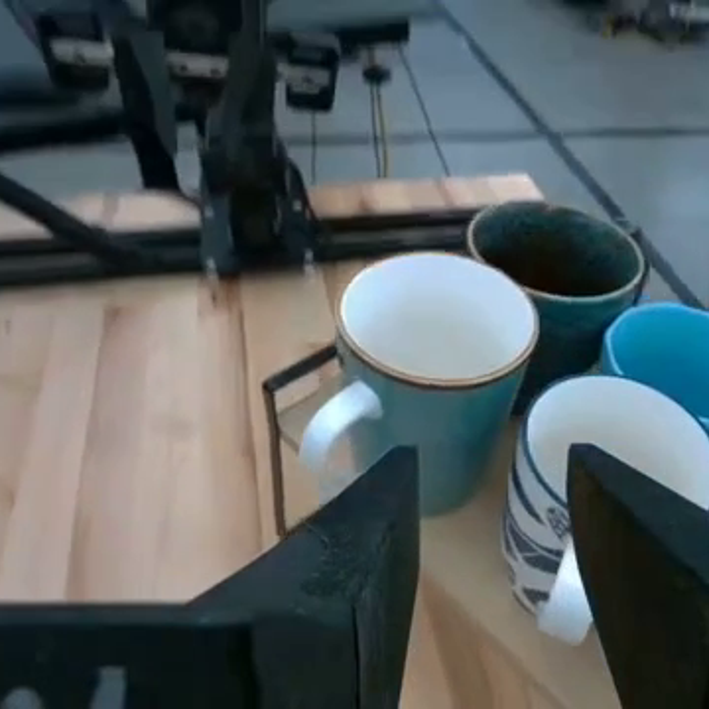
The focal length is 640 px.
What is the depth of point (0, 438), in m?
0.535
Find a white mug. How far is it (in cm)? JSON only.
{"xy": [595, 410], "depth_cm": 28.5}
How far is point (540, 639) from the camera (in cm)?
31.7
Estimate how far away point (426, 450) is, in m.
0.301
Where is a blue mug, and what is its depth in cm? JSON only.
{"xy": [674, 347], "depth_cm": 36.3}
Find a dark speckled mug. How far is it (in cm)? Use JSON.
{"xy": [566, 255], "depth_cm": 40.0}
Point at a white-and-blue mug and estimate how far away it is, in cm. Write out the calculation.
Position in the image: (434, 318)
Endpoints: (341, 365), (510, 410)
Size in pixels = √((510 - 341)² + (410 - 365)²) = 175 px
Real size ≈ 8.2 cm
Distance = focal length × real size / size in pixels = 640 × 8.2 / 175 = 30.0 cm
